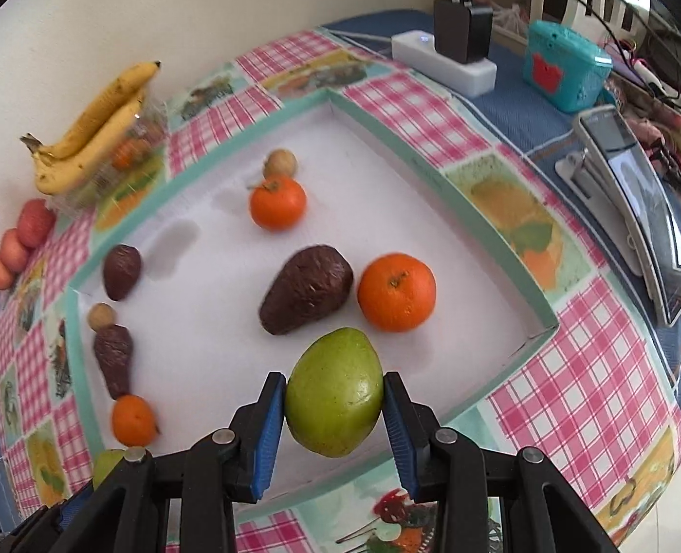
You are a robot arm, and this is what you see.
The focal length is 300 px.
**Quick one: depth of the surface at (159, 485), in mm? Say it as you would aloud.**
fifty-four millimetres

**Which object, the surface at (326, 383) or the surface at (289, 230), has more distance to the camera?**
the surface at (289, 230)

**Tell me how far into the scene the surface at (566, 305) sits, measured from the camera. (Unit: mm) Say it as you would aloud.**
one hundred forty-four millimetres

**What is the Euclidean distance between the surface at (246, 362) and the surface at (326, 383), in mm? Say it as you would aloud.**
eighty-two millimetres

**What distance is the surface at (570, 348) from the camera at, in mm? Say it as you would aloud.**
one hundred thirty-three millimetres

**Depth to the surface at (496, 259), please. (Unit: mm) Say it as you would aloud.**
one hundred forty-six millimetres

